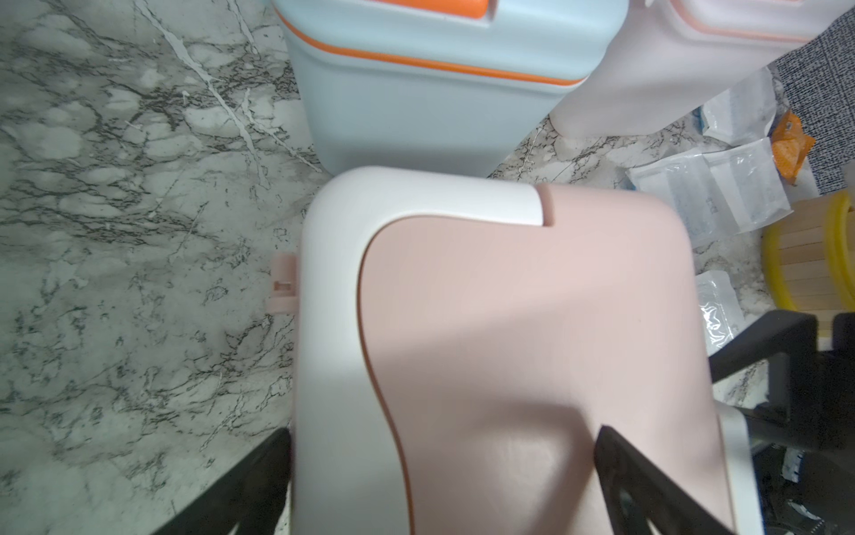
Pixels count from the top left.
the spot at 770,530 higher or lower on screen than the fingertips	lower
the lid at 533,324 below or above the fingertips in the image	above
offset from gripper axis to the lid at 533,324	29 millimeters to the right and 34 millimeters up
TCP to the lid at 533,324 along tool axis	12 millimeters
